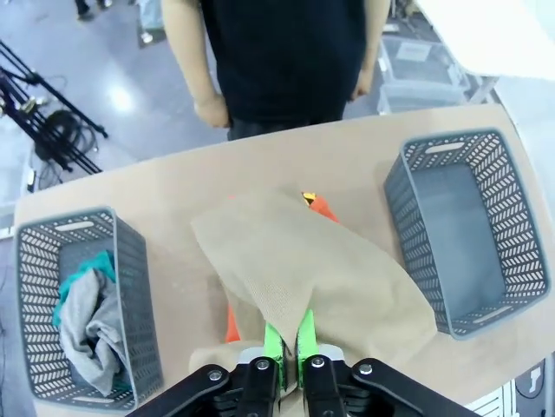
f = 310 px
Q: In three-dimensional space, how far apart are pixel x=280, y=95 and pixel x=17, y=193, in m? Leave out the unit.
A: 1.739
Q: What depth would a depth sensor at the camera report for pixel x=251, y=23, in m? Leave out the unit.
A: 0.455
Q: Please tell me the depth of pixel x=17, y=193 as seen from the camera. (in m) Leave out the unit.
A: 1.380
Q: How far into the scene is pixel x=280, y=95, counting from the camera, in m? Leave out the unit.
A: 0.616
Q: For this image, is the camera closer to pixel x=120, y=302 or not, when compared with pixel x=459, y=72? Reply YES or NO.
A: YES
Q: For this image, determine the depth of pixel x=33, y=279. (in m) Leave out the unit.
A: 0.425
Q: What's the distance from my viewpoint to pixel x=29, y=313, in m? Leave out the unit.
A: 0.394
